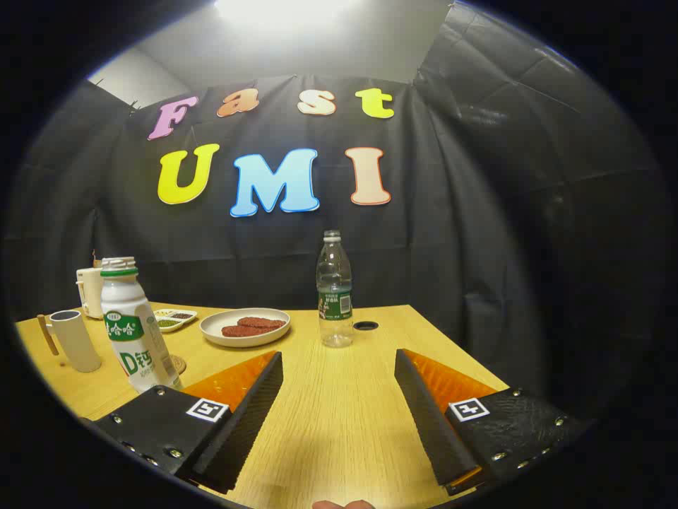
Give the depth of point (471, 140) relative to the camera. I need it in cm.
69.9 cm.
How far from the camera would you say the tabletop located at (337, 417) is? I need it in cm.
Close to 18.6 cm.
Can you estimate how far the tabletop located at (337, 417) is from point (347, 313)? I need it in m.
0.216 m
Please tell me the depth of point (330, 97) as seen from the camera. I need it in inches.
Maybe 32.2 in.
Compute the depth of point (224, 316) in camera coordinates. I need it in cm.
49.2 cm from the camera.
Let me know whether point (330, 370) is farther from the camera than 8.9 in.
yes
